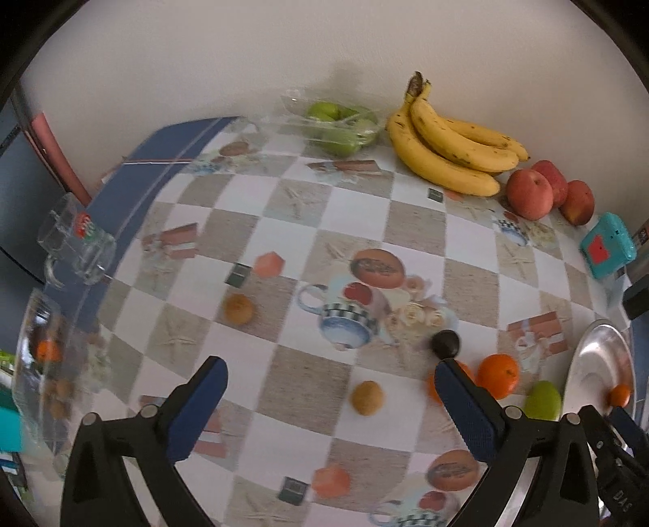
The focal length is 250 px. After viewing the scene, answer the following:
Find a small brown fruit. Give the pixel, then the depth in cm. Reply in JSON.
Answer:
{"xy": [366, 397], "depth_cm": 16.7}

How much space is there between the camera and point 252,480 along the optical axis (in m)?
0.15

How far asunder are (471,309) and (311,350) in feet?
0.51

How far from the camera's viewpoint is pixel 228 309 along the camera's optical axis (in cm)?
19.9

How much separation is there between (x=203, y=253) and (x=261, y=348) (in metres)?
0.13

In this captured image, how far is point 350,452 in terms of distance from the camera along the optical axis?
16.4 cm

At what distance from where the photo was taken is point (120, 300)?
0.22 meters

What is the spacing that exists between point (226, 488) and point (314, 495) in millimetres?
76

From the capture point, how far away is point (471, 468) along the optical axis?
0.483ft

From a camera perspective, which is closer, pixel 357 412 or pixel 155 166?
pixel 357 412

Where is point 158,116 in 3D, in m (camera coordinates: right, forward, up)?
(-0.430, 0.407, 0.425)

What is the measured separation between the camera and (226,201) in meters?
0.27

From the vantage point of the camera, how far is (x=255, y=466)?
0.16 meters

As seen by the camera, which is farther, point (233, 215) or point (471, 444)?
point (233, 215)

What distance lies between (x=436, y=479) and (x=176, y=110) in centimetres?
76.7

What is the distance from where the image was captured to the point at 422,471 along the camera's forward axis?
0.15 meters

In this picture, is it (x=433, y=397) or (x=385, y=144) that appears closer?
(x=433, y=397)

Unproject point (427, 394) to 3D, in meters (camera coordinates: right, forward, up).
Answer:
(0.082, 0.182, -0.091)
